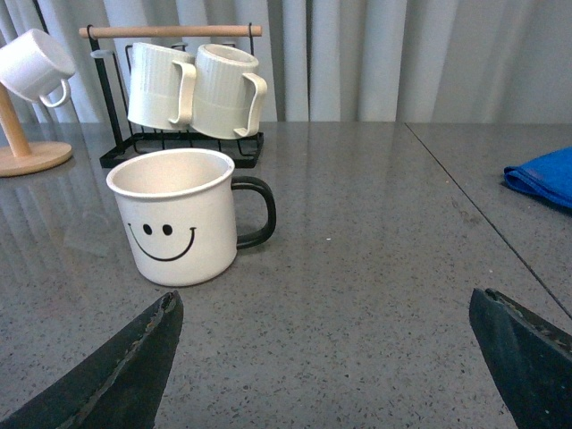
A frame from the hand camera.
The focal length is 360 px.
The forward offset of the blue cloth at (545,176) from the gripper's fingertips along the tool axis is 12.1 in.
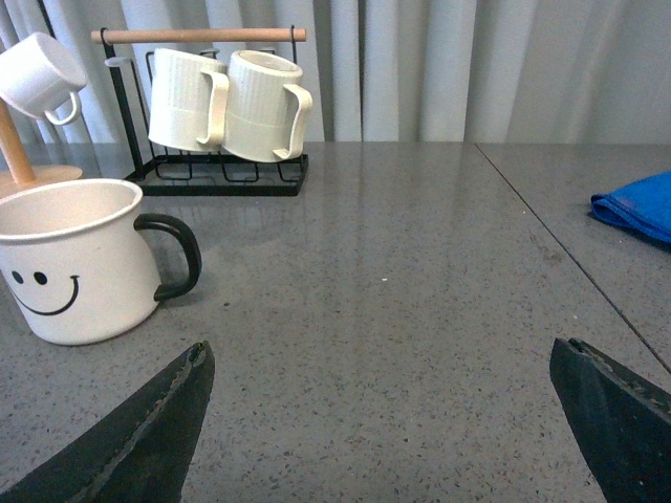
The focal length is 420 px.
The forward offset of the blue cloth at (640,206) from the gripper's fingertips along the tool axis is 12.0 in.
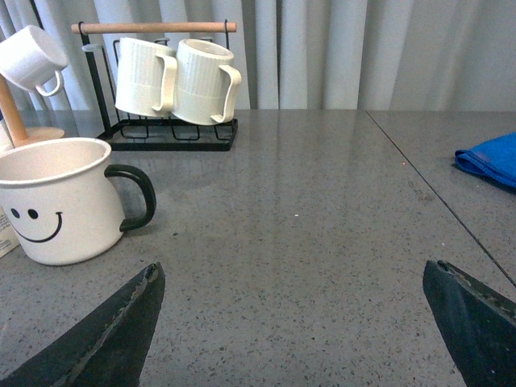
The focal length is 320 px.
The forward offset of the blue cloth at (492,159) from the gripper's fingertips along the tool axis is 12.1 in.
